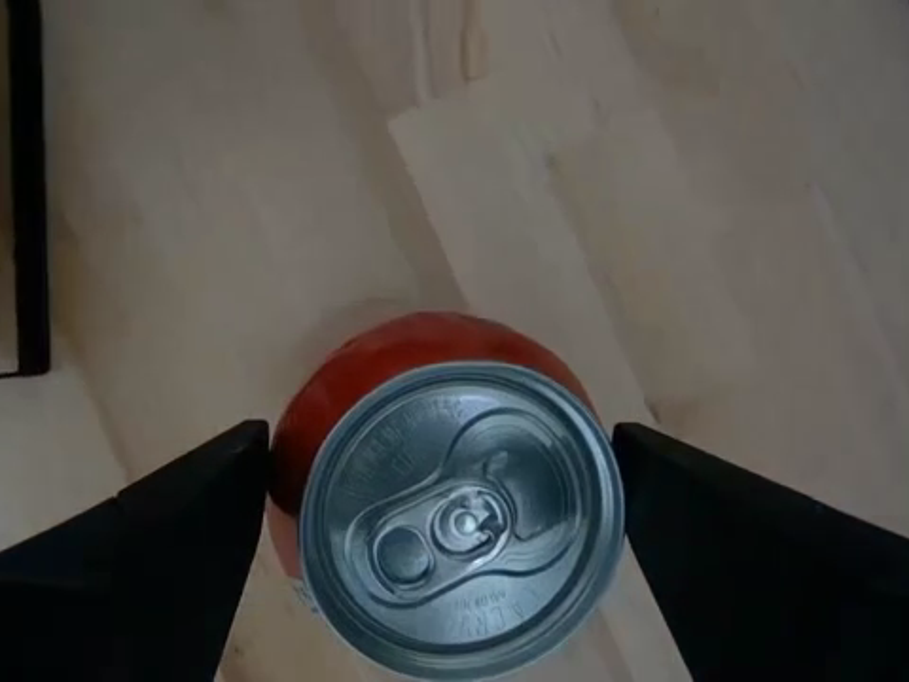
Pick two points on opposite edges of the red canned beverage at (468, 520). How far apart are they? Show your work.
Physical span ≈ 6.0 cm
Opposite edges: (333, 352), (562, 638)
Span in the image = √((562 − 333)² + (638 − 352)²) = 366 px
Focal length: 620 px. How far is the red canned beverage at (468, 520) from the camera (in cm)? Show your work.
Distance = focal length × physical span / span in the image = 620 × 6.0 / 366 = 10.2 cm
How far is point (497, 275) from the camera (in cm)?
22.2
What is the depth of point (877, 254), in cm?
22.4
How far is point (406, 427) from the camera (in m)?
0.095
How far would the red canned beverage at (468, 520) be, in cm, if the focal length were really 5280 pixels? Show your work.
Distance = focal length × physical span / span in the image = 5280 × 6.0 / 366 = 86.6 cm
